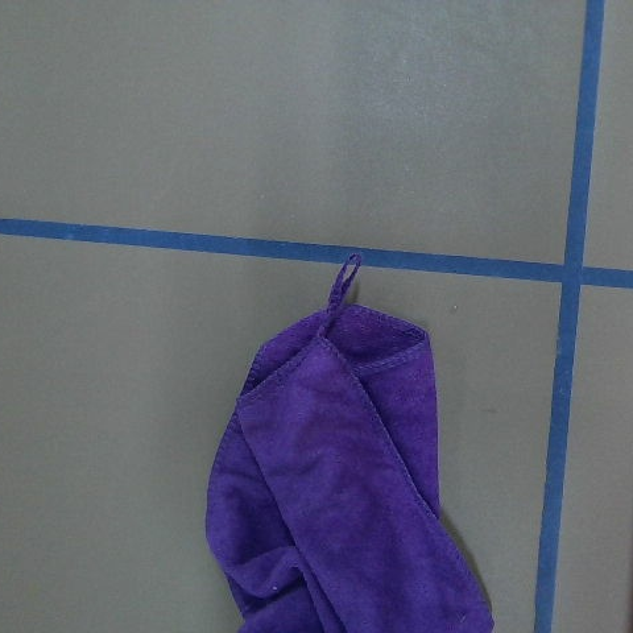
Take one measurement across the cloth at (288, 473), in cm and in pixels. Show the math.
True size ~ 12.8 cm
Endpoints: (209, 491), (435, 440)
Apparent size = sqrt((435 - 209)**2 + (491 - 440)**2) = 232 px
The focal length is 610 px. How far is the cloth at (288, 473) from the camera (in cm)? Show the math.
Distance from the camera = focal length * true size / apparent size = 610 * 12.8 / 232 = 33.7 cm
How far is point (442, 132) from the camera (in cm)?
34.4
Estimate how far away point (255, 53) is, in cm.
35.5
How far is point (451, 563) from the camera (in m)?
0.32
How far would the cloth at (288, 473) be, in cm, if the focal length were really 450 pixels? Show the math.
Distance from the camera = focal length * true size / apparent size = 450 * 12.8 / 232 = 24.8 cm
